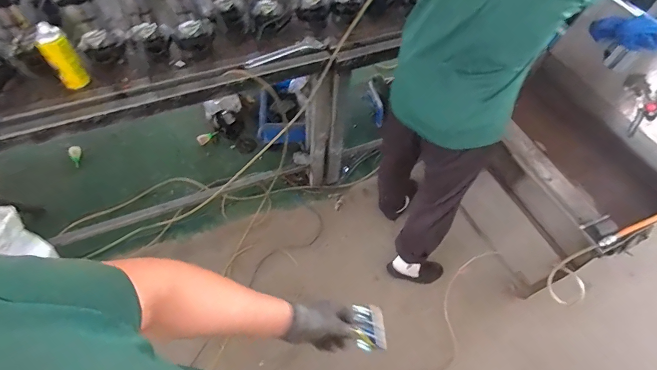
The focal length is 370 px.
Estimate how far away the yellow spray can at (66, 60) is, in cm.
101.0
